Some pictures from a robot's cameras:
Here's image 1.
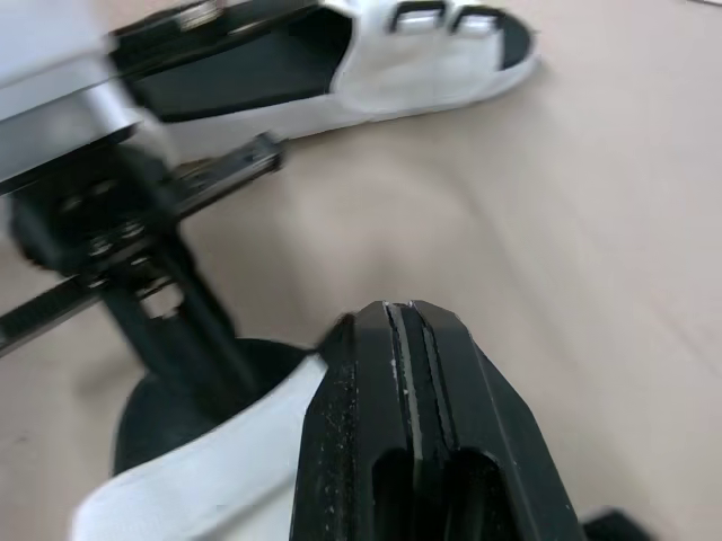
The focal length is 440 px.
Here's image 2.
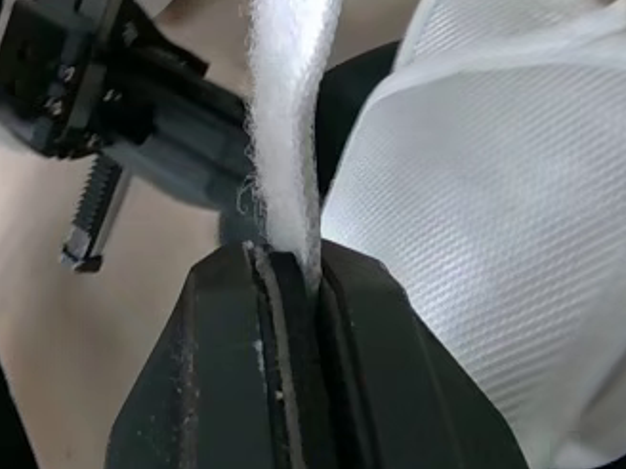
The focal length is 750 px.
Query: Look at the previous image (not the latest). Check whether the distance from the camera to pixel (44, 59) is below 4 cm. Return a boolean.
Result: false
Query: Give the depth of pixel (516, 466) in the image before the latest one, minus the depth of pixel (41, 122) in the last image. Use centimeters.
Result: -13.7
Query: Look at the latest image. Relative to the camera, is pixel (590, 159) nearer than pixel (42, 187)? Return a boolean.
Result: true
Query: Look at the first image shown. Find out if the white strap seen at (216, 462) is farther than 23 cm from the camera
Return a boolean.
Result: false
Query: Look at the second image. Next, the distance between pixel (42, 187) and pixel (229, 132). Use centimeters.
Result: 21.0
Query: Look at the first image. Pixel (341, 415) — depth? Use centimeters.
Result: 6.3
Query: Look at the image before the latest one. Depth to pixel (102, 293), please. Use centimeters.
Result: 14.0
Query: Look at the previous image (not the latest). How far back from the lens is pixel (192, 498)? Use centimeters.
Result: 9.6
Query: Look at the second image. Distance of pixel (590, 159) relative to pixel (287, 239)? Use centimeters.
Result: 6.1
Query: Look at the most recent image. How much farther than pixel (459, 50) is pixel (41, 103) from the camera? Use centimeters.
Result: 3.8
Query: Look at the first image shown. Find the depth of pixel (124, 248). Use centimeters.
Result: 13.3
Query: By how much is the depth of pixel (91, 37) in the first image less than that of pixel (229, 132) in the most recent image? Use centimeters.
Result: 11.0
